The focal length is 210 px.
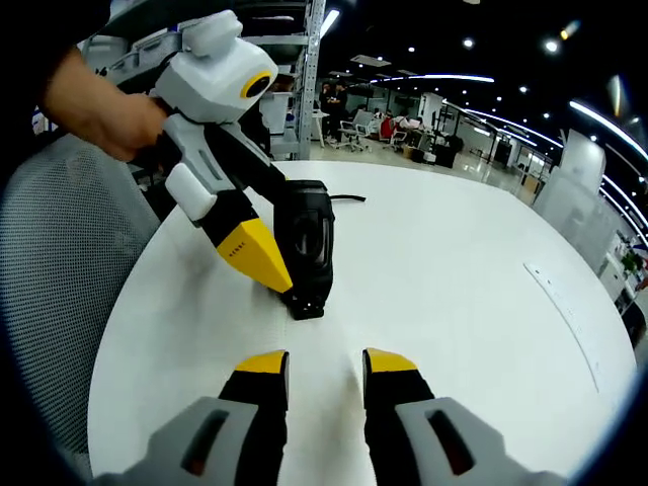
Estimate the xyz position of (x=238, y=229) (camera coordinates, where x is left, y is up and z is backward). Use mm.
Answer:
(48, 11, -106)

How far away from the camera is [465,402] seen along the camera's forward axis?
10.7cm

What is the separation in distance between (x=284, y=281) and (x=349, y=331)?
72mm

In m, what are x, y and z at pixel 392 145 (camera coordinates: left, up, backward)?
(-1.459, 2.399, -4.342)

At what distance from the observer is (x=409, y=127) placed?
4.053 metres

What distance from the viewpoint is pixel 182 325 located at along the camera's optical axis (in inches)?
5.52

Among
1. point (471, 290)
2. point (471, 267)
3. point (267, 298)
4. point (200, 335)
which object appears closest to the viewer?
point (200, 335)

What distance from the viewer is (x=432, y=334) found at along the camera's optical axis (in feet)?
0.523

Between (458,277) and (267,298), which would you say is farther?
(458,277)

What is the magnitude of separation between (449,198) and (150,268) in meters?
0.557

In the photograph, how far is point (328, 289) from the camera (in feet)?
0.540

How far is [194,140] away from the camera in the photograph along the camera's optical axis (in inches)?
3.89

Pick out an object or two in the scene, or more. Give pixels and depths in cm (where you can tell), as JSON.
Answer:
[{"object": "tape measure", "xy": [304, 238], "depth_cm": 14.6}, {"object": "grey mesh chair", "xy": [61, 304]}]

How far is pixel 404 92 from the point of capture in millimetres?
4594

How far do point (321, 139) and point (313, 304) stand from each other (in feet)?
14.135

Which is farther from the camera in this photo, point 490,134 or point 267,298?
point 490,134

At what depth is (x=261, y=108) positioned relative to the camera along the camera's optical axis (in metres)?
0.934

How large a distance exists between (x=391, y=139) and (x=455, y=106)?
2428 millimetres
